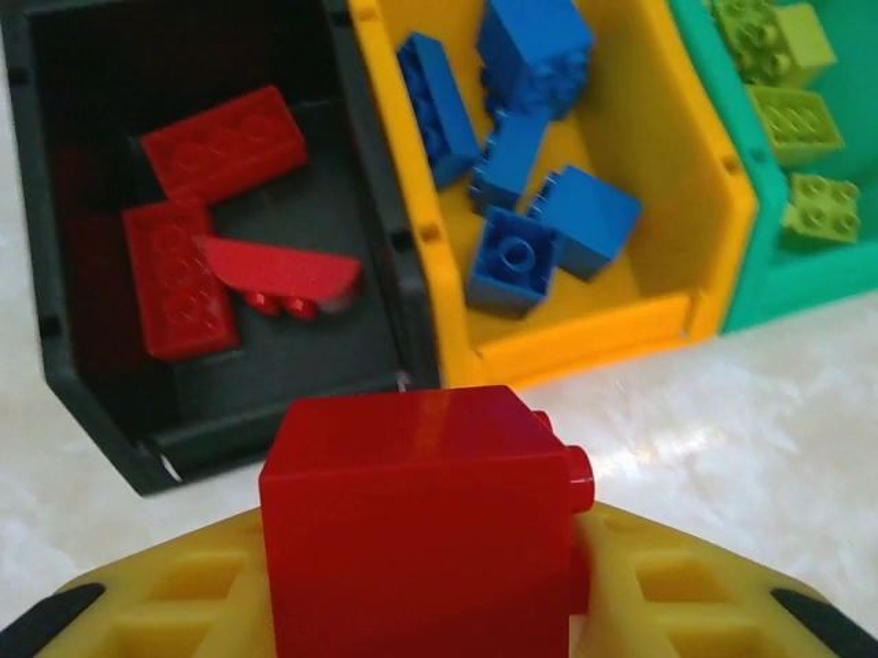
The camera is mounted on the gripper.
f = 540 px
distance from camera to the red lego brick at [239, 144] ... 24 centimetres
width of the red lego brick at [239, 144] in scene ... 4 centimetres
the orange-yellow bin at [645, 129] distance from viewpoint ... 22 centimetres
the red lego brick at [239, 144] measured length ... 6 centimetres
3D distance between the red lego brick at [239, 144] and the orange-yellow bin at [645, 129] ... 18 centimetres
